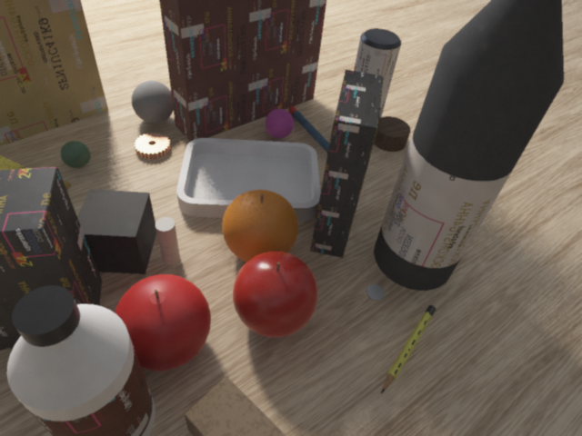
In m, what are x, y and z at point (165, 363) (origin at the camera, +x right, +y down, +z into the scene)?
(-0.099, 0.115, 0.352)

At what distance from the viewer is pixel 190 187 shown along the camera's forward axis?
1.774 ft

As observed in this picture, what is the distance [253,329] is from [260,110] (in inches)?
14.10

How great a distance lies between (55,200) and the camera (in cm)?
32.6

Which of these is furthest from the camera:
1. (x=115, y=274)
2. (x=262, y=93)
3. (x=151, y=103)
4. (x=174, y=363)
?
(x=262, y=93)

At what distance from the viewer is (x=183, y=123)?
1.957ft

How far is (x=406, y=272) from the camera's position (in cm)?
45.3

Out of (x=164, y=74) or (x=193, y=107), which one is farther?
(x=164, y=74)

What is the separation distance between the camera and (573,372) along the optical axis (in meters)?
0.418

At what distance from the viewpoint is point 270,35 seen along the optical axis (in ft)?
1.871

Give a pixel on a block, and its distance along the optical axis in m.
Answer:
(118, 230), 0.415 m

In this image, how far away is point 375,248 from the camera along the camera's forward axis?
19.45 inches

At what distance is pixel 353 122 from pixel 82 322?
24.6 centimetres

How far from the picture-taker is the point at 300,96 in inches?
26.72

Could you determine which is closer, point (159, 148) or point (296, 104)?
point (159, 148)

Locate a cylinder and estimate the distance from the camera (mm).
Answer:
(392, 133), 612 mm

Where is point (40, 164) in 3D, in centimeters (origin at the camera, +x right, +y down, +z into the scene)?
(-30.9, -6.6, 55.1)

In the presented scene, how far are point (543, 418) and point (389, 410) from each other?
0.442 feet

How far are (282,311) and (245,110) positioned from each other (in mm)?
346

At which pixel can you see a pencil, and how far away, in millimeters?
(408, 346), 414 millimeters

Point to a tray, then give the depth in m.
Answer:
[246, 173], 0.567 m
